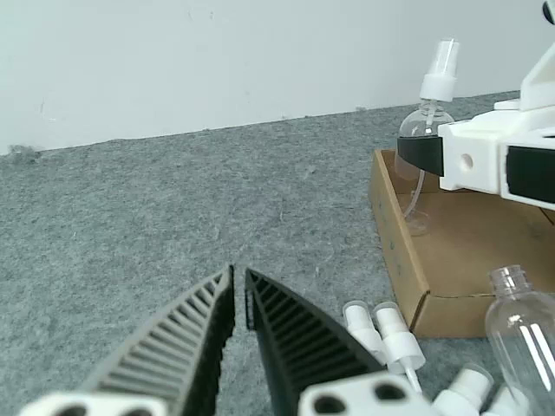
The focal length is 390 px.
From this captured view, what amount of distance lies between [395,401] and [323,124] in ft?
1.468

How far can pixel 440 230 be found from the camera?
35.0 centimetres

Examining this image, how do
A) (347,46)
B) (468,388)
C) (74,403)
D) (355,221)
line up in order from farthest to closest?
(347,46), (355,221), (468,388), (74,403)

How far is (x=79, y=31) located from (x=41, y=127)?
15.3cm

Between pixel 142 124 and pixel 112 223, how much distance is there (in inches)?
8.31

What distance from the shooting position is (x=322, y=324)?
10.1 cm

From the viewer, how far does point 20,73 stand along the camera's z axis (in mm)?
479

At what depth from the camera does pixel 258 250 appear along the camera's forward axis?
0.343 metres

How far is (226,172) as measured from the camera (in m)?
0.432

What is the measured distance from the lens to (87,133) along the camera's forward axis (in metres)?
0.539

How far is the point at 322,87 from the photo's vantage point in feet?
1.759

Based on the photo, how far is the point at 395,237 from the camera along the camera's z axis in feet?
0.976

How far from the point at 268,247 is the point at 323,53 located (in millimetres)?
298

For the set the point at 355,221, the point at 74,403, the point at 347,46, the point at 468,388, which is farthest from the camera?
the point at 347,46

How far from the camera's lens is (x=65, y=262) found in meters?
0.343

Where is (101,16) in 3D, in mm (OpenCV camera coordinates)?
(-199, -220, 444)

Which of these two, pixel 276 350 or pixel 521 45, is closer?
pixel 276 350

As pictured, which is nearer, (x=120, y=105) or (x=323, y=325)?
(x=323, y=325)

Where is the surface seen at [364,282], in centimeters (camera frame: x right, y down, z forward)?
(7.0, 5.7, 31.4)

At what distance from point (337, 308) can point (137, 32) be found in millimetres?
388

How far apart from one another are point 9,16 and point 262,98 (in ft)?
0.989

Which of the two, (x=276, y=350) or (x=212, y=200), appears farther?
(x=212, y=200)

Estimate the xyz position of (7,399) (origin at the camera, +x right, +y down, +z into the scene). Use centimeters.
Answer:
(-17.9, 12.5, 25.8)
